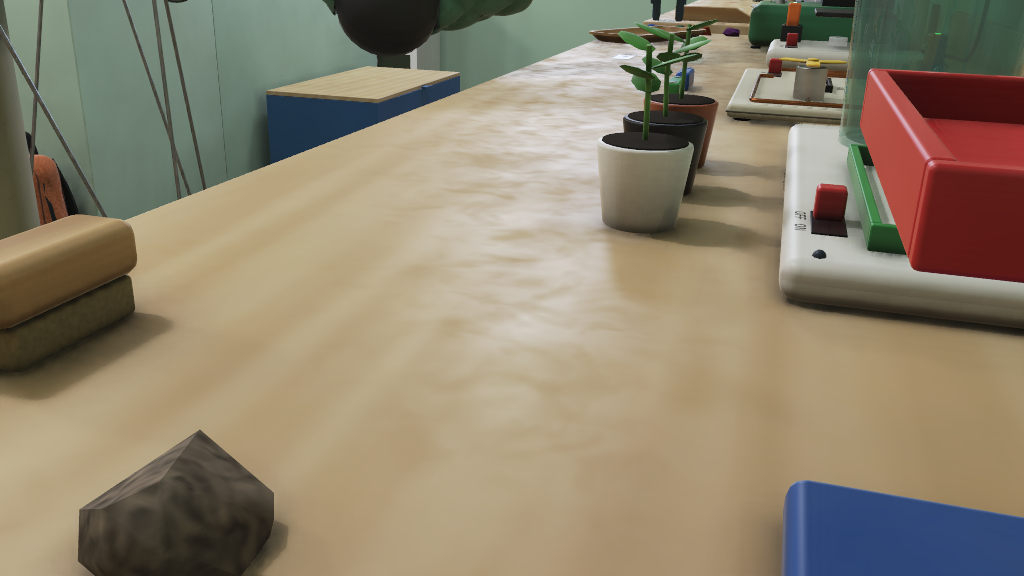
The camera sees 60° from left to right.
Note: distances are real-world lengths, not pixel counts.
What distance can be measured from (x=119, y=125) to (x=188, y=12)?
45.5 centimetres

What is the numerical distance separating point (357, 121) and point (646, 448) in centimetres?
286.9

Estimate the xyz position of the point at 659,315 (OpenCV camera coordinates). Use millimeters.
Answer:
(60, 11, 365)

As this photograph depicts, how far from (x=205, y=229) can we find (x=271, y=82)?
9.514 feet

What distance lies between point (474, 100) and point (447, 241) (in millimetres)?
462

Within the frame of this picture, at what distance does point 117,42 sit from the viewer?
7.974 ft

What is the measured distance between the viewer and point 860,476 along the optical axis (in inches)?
10.01

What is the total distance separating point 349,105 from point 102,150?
2.761 feet

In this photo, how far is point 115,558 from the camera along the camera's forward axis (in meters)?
0.19

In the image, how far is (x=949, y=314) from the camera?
36.2 cm

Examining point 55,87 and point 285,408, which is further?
point 55,87

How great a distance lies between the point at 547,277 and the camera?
0.41m

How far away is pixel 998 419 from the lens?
28.9cm

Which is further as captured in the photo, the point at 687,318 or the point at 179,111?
the point at 179,111

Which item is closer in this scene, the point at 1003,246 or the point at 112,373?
the point at 1003,246

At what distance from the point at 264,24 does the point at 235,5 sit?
181mm

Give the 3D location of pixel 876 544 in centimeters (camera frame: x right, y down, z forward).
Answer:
(8.2, 5.8, 20.2)

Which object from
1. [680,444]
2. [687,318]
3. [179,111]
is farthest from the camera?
[179,111]

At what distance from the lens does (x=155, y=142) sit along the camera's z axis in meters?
2.63

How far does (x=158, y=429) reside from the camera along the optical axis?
269 mm

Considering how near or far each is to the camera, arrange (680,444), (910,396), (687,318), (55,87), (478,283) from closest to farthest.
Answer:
1. (680,444)
2. (910,396)
3. (687,318)
4. (478,283)
5. (55,87)

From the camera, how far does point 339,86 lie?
3211 mm

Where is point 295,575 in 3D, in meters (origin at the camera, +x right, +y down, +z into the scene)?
(-0.050, 0.067, 0.208)
